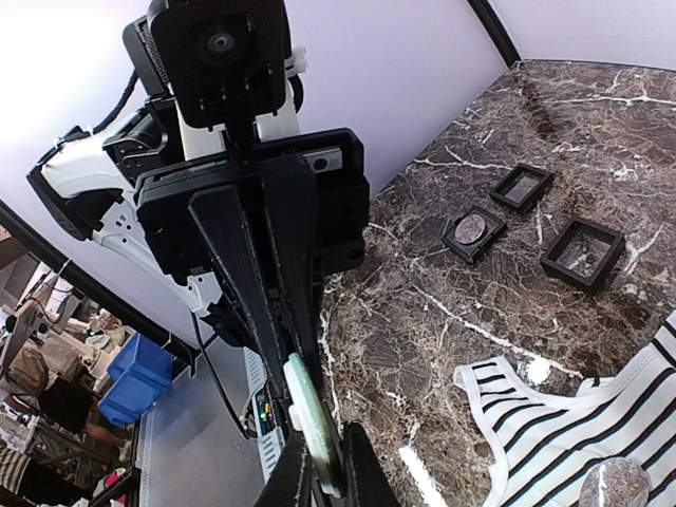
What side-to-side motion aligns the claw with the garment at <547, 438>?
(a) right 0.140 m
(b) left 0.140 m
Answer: a
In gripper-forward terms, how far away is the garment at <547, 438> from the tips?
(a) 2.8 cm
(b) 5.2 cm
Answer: b
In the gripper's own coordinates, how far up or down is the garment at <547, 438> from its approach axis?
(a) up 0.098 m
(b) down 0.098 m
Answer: b
